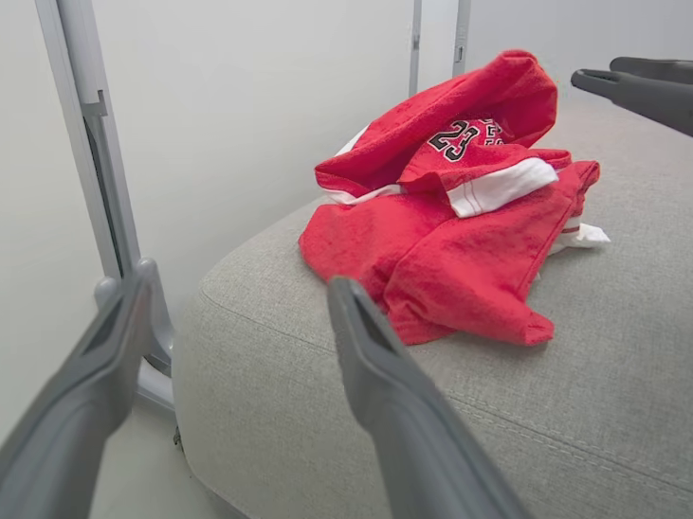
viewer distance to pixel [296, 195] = 1.042 m
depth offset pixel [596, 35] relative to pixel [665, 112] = 0.911 m
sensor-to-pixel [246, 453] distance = 0.410 m
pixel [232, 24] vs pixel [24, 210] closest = pixel [24, 210]
